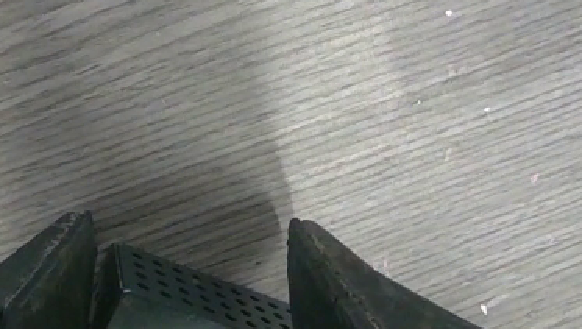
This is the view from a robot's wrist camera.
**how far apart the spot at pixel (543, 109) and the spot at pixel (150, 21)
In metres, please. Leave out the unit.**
0.097

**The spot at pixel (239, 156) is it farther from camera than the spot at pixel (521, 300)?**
No.

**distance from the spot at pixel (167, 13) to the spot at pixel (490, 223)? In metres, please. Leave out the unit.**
0.096

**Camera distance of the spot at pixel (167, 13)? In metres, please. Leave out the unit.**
0.138

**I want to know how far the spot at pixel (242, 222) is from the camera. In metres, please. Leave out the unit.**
0.156

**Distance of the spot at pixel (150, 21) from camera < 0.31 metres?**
Yes.

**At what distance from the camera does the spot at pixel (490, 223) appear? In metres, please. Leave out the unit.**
0.177

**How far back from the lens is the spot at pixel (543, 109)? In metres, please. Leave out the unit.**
0.172

